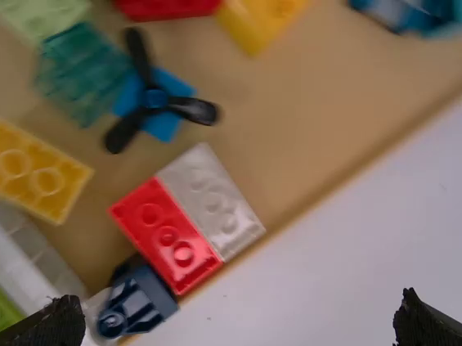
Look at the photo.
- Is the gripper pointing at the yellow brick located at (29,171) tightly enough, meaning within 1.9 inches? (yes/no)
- no
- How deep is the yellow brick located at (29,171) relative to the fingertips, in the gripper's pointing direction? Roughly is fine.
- 3 inches
